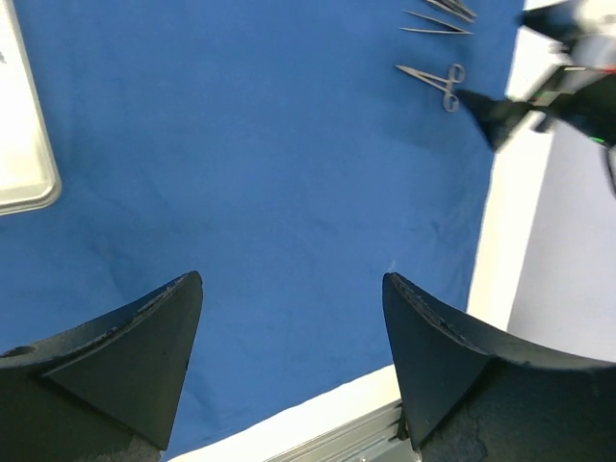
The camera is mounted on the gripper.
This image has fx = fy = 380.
In this image, the small pale metal tray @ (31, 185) sits on the gripper's left.
Horizontally, the thin metal instrument @ (456, 74) is offset from the gripper to the right.
Along where the gripper points, the separation between its tips and the thin metal instrument @ (456, 74) is 15 inches.
